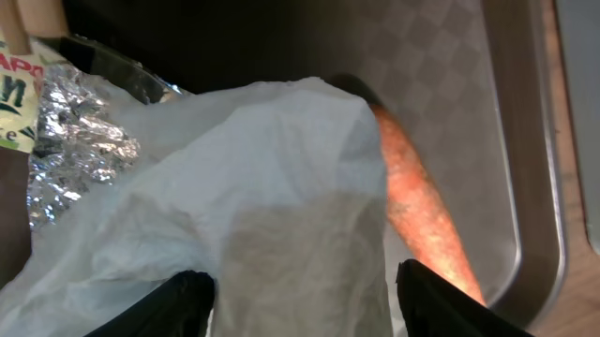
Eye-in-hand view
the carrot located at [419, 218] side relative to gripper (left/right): right
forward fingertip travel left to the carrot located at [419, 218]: 32 millimeters
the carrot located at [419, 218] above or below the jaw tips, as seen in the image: above
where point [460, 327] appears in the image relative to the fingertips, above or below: below
